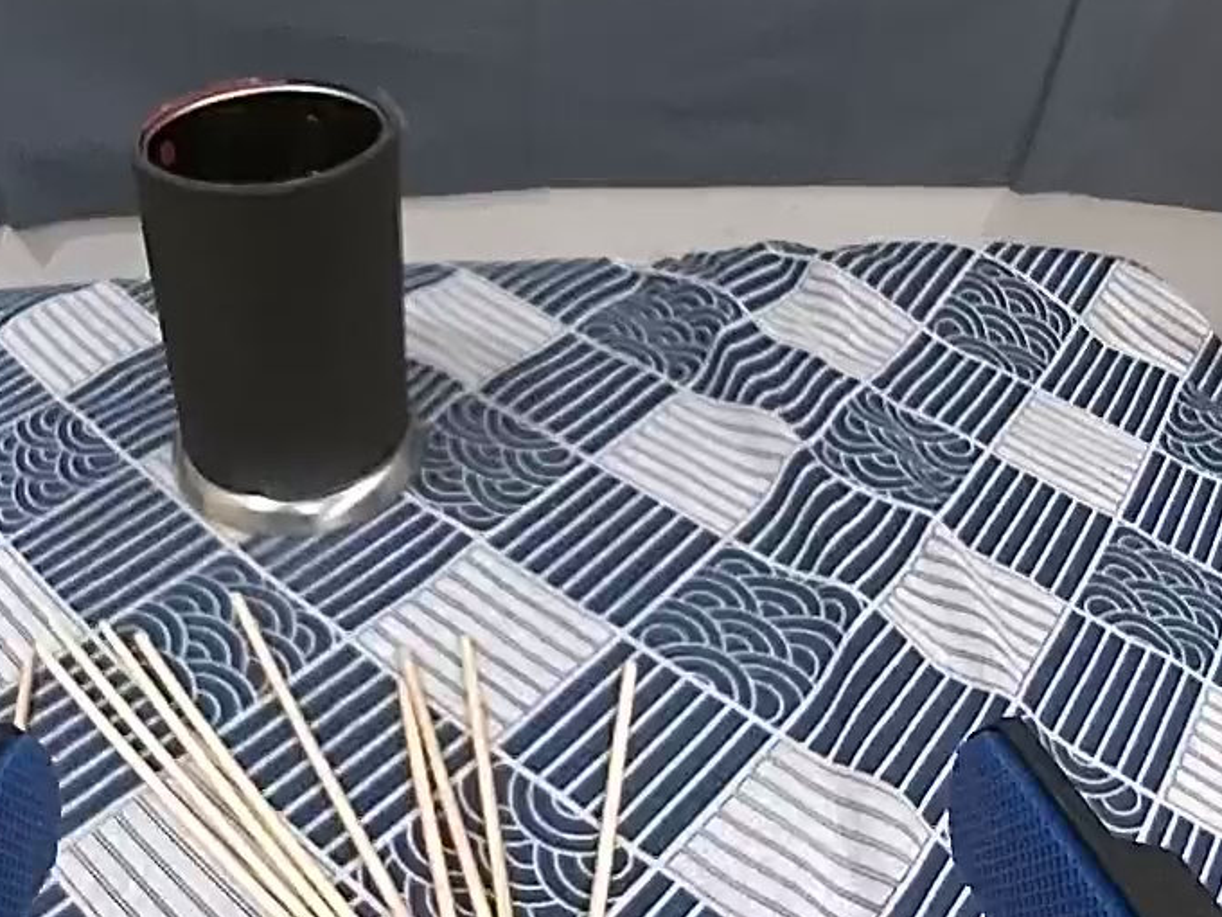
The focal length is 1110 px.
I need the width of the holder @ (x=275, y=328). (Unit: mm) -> About 100 millimeters, judging by the image.
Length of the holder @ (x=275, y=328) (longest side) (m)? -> It's about 0.197 meters long.
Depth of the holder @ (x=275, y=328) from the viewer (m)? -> Roughly 0.416 meters from the viewpoint.
